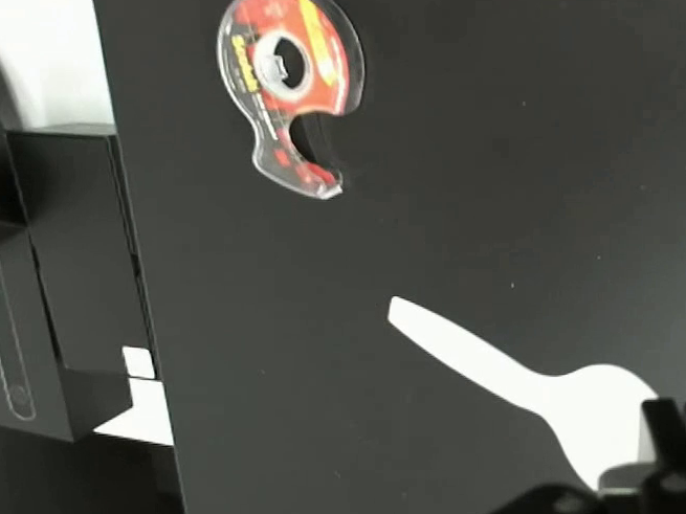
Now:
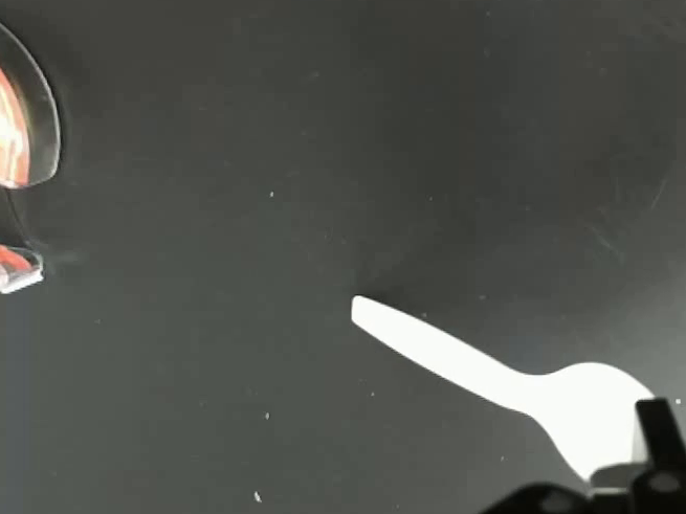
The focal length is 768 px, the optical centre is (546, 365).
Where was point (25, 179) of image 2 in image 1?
[343, 109]
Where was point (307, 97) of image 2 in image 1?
[554, 22]
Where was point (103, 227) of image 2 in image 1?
[390, 145]
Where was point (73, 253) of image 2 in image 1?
[366, 168]
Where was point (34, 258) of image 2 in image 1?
[337, 174]
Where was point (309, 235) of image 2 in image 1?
[552, 132]
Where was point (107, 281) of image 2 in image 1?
[391, 187]
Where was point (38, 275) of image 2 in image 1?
[339, 188]
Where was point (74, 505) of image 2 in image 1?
[354, 378]
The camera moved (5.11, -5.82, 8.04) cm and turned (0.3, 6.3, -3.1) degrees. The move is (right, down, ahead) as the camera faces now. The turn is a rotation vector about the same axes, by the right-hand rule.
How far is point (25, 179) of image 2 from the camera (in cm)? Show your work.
Match in image 1: (343, 109)
Lens distortion: small
Without the rotation = (343, 109) rotated by (-0.3, -6.3, 3.1) degrees = (265, 91)
Shift in x = 265 - 25 = 240 px
Pixels from centre = 265 - 546 = -281 px
Depth = (focal length · move right - pixels from centre · move ahead) / shift = (768 · 5.11 - (-281) · 8.04) / 240 = (3924.48 - (-2259.24)) / 240 = 6183.72 / 240 = 25.8 cm
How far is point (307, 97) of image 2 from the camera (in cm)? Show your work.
Match in image 1: (554, 22)
Lens distortion: small
Without the rotation = (554, 22) rotated by (-0.3, -6.3, 3.1) degrees = (488, 24)
Shift in x = 488 - 307 = 181 px
Pixels from centre = 488 - 546 = -58 px
Depth = (focal length · move right - pixels from centre · move ahead) / shift = (768 · 5.11 - (-58) · 8.04) / 181 = (3924.48 - (-466.32)) / 181 = 4390.8 / 181 = 24.3 cm
